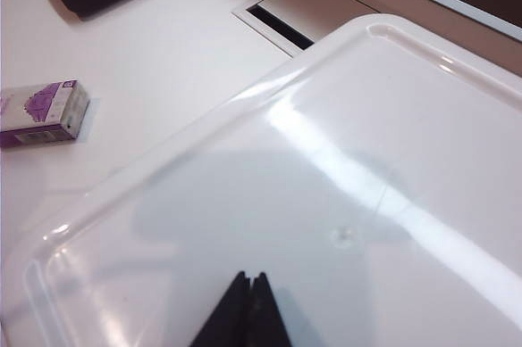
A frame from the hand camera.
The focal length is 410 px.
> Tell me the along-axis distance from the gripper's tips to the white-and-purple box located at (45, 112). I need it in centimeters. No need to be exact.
24
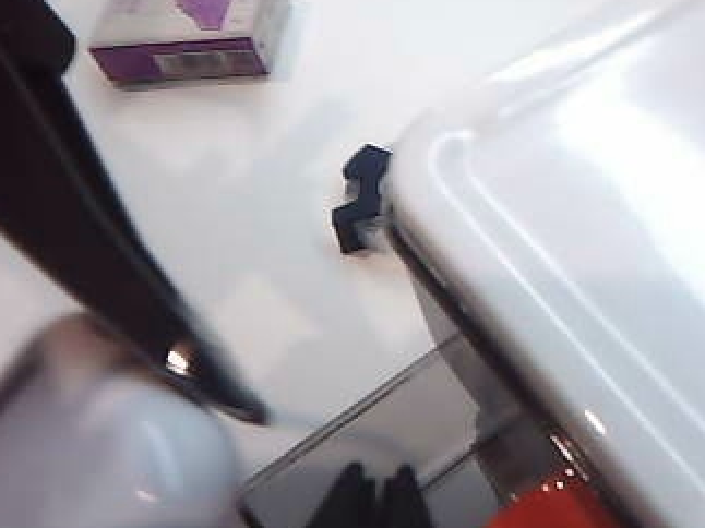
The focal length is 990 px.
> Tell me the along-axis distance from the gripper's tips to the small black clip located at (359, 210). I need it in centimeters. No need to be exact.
22
